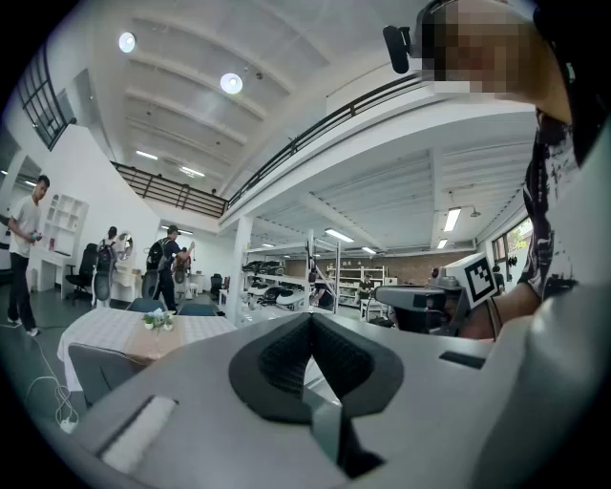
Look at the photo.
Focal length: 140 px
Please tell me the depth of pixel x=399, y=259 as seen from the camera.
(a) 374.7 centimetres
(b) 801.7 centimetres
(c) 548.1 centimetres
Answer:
c
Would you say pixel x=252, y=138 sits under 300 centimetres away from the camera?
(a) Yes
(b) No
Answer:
b
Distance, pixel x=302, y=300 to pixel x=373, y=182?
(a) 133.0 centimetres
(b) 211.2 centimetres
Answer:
b
